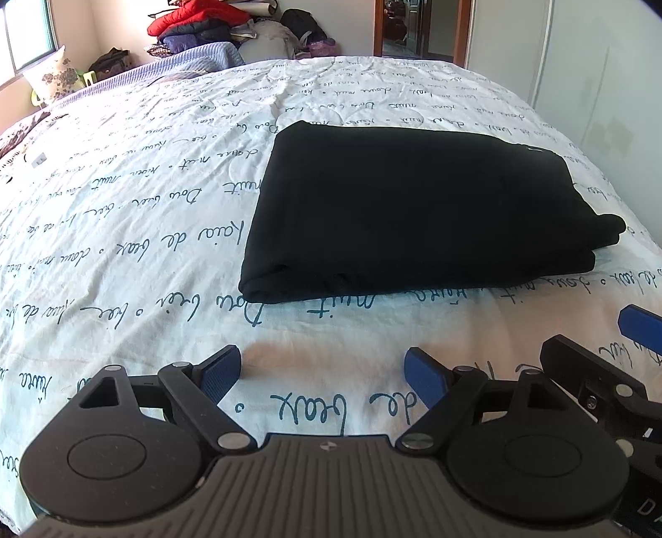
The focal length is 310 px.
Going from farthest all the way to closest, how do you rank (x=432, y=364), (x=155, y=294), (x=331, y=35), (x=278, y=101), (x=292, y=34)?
(x=331, y=35)
(x=292, y=34)
(x=278, y=101)
(x=155, y=294)
(x=432, y=364)

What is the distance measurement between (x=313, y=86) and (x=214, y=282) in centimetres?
42.9

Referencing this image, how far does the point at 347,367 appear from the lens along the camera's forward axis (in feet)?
0.502

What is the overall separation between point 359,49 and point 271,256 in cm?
273.6

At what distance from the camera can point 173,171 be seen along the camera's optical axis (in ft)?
0.992

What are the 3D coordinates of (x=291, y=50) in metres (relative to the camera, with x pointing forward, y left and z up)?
(1.845, 0.280, 1.584)

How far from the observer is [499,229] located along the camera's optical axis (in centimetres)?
18.9

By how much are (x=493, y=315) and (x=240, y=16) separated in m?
2.369

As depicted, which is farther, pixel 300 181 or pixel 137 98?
pixel 137 98

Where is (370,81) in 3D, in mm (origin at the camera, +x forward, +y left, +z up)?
(490, -72, 342)

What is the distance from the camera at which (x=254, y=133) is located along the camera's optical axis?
34.8 centimetres

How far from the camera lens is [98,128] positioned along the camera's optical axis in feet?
1.547

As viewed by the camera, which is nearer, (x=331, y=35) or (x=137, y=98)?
(x=137, y=98)

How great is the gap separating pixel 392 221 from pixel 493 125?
11.85 inches

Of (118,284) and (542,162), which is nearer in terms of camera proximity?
(118,284)

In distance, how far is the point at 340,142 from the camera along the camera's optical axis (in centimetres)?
28.1

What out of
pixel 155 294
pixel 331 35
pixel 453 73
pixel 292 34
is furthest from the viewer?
pixel 331 35

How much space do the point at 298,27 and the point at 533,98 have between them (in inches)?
75.39

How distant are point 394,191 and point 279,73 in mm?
516

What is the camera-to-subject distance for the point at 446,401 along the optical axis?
0.253ft

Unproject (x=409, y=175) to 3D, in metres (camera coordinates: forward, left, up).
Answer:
(0.240, -0.064, 0.076)

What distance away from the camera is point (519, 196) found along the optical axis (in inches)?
8.46

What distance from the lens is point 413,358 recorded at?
5.07 inches
